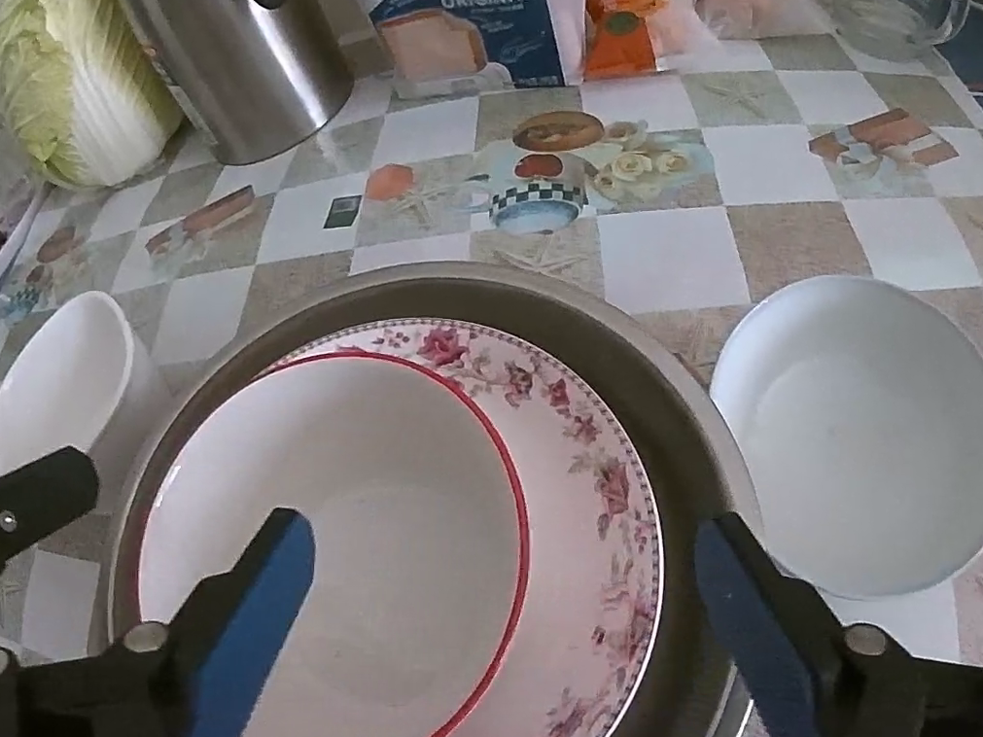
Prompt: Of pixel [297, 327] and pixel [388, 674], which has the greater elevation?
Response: pixel [297, 327]

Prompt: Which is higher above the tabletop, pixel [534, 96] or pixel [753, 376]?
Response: pixel [753, 376]

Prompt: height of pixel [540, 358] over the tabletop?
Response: approximately 56 millimetres

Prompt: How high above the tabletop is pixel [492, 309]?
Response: approximately 54 millimetres

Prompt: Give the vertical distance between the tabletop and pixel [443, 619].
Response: approximately 33 millimetres

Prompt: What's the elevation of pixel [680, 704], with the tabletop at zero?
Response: approximately 57 millimetres

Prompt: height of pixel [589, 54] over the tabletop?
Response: approximately 19 millimetres

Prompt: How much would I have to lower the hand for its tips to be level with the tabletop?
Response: approximately 98 millimetres

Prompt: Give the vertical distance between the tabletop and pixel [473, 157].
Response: approximately 0 millimetres

